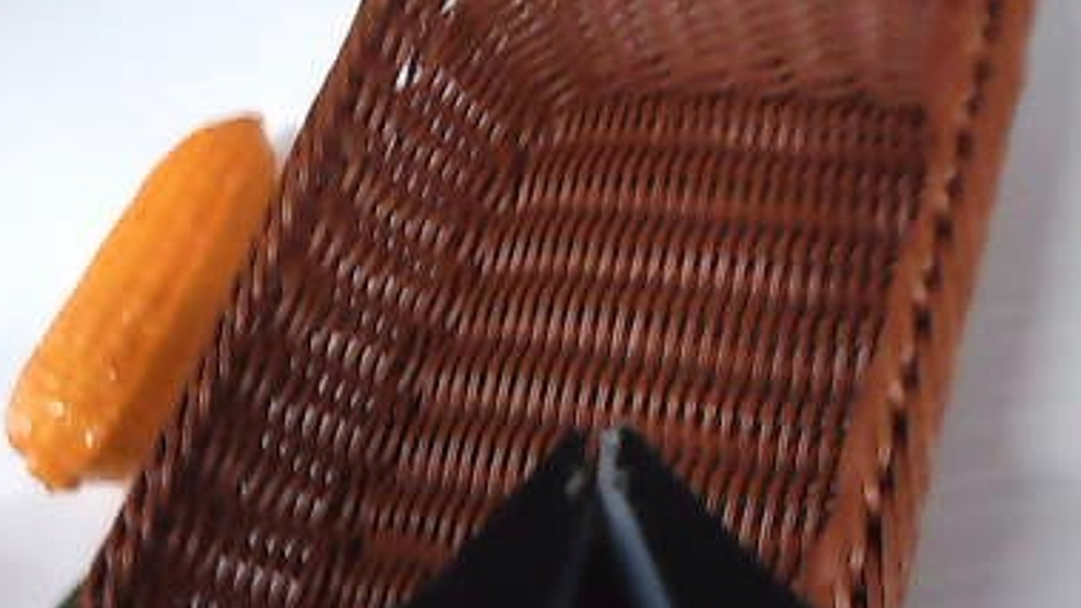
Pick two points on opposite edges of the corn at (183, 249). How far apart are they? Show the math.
True span ≈ 12.4 cm
Edge pixels: (43, 479), (261, 124)
Apparent span = √((261 − 43)² + (479 − 124)²) = 417 px
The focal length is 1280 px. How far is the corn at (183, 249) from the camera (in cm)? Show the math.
Depth = focal length × true span ÷ apparent span = 1280 × 12.4 ÷ 417 = 38.1 cm
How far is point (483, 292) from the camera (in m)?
0.37
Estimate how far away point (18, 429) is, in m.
0.36
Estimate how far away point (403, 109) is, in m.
0.37
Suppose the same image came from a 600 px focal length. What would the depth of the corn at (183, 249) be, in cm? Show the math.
Depth = focal length × true span ÷ apparent span = 600 × 12.4 ÷ 417 = 17.8 cm
